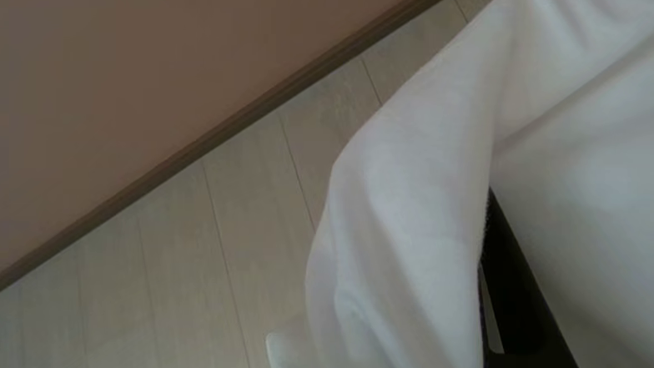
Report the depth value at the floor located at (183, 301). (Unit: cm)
Somewhere near 107.0 cm.
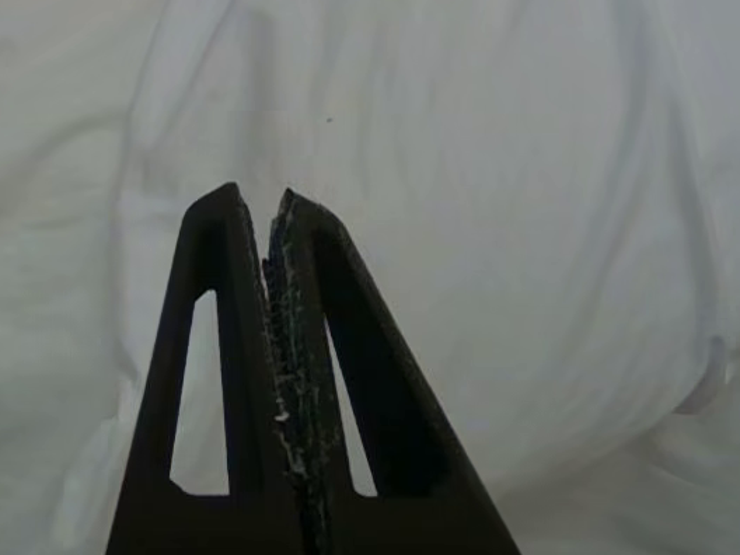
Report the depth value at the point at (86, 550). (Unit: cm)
Somewhere near 34.2 cm.
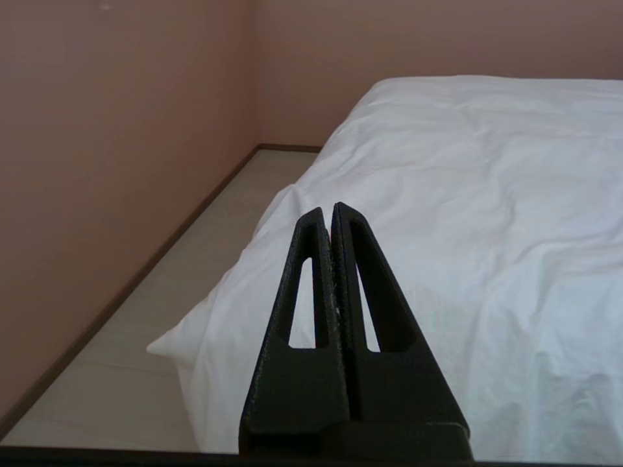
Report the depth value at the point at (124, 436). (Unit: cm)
Somewhere near 102.2 cm.
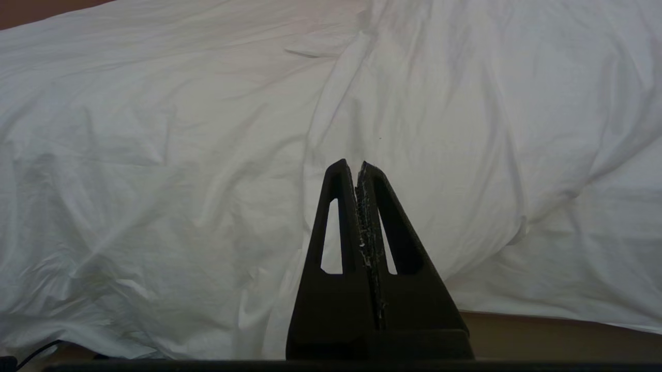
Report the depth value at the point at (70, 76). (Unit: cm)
Somewhere near 47.0 cm.
